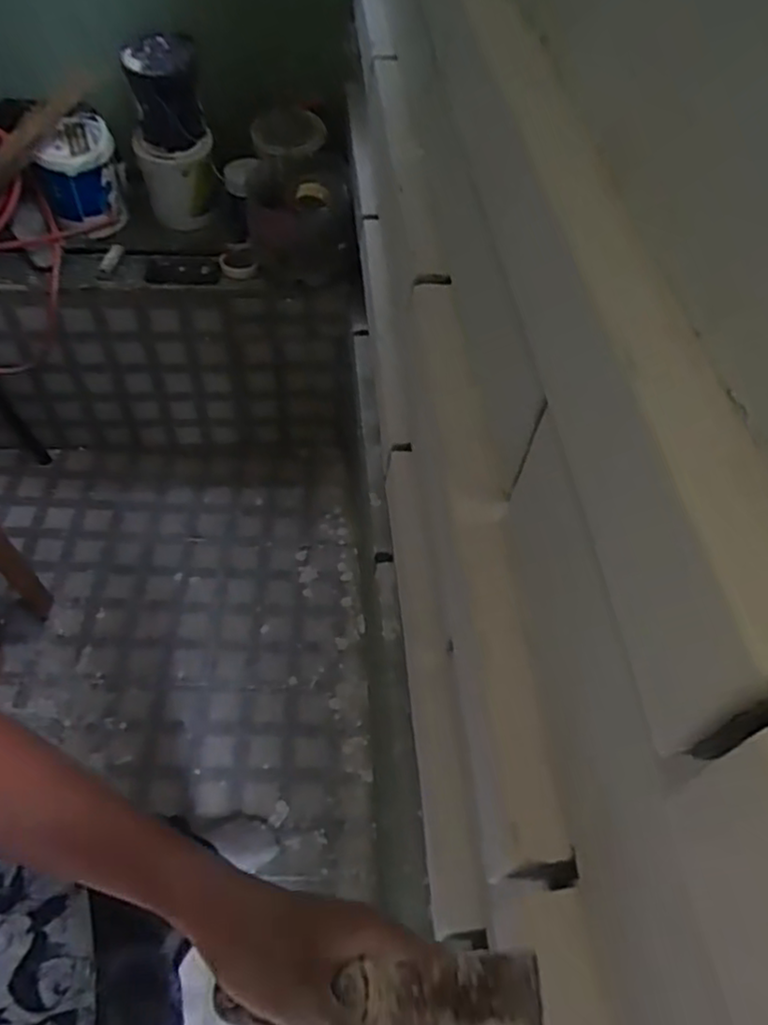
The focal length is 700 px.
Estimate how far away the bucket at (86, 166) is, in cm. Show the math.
Edges: (61, 120), (109, 236)
Actual size ~ 27.2 cm
Apparent size = sqrt((109 - 61)**2 + (236 - 120)**2) = 126 px
Depth = focal length * actual size / apparent size = 700 * 27.2 / 126 = 151.1 cm
